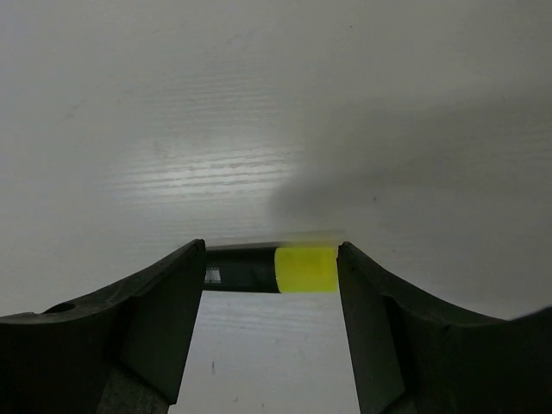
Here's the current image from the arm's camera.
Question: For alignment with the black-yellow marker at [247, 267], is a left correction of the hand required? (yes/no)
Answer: Yes

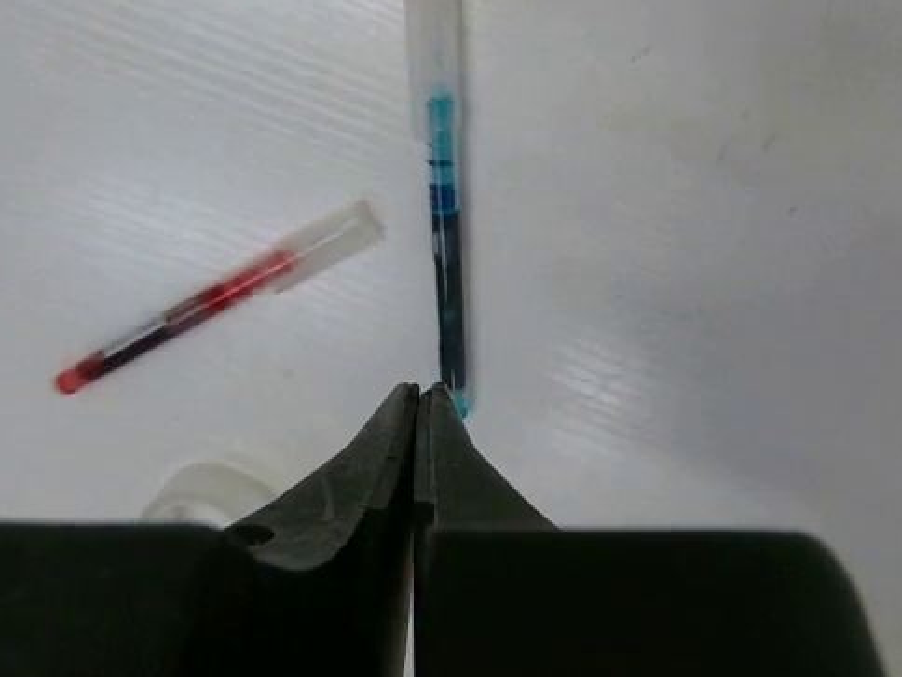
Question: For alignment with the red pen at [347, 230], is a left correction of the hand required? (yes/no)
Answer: Yes

